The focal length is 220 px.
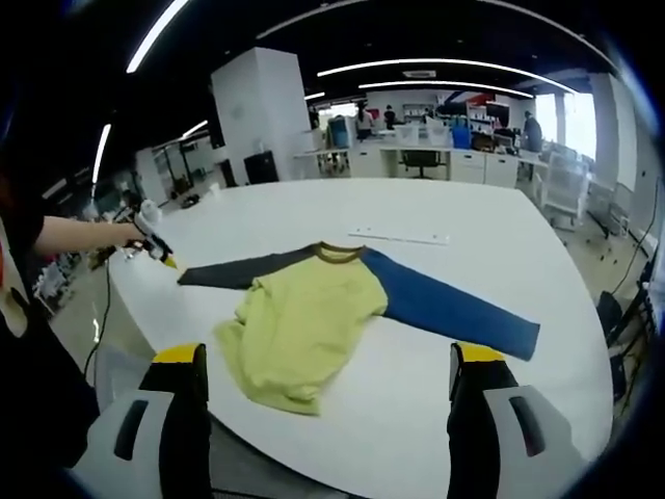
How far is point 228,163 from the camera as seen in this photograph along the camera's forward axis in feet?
10.793

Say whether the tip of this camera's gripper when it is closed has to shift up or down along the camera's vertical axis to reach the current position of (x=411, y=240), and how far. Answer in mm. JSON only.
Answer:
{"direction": "up", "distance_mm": 81}

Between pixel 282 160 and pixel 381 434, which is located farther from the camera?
pixel 282 160

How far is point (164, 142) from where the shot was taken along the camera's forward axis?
4.123 meters

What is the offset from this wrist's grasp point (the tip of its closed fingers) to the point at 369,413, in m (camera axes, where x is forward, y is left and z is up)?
(0.108, -0.045, -0.166)

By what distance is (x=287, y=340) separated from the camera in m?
0.364

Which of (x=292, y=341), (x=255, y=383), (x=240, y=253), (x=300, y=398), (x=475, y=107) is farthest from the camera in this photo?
(x=475, y=107)

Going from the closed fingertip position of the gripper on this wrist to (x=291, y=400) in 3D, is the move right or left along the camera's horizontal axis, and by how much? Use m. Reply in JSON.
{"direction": "left", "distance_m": 0.064}

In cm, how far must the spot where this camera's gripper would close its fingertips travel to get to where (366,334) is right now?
25.1

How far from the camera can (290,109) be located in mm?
2778

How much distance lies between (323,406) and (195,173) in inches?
250.48

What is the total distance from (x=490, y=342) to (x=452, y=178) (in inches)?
87.62

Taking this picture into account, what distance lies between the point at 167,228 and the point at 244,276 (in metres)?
1.029

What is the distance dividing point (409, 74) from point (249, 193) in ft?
19.550

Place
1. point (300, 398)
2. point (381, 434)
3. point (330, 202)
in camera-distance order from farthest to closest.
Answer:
point (330, 202) > point (300, 398) > point (381, 434)

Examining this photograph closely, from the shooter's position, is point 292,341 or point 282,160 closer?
point 292,341

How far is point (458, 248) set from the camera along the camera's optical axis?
50.1cm

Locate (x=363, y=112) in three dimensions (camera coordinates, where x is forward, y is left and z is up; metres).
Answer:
(4.049, -0.754, 2.961)

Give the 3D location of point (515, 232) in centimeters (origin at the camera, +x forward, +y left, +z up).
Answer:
(50.3, -58.9, 5.6)

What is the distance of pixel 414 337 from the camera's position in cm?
32.9

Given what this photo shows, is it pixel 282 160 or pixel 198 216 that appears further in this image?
pixel 282 160

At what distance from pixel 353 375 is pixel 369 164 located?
93.87 inches

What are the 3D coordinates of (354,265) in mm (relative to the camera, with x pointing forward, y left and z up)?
(517, -63, -36)

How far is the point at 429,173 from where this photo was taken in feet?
9.828

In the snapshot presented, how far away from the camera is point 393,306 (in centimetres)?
39.3

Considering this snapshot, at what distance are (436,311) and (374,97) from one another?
6937 millimetres

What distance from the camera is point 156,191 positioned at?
433.6cm
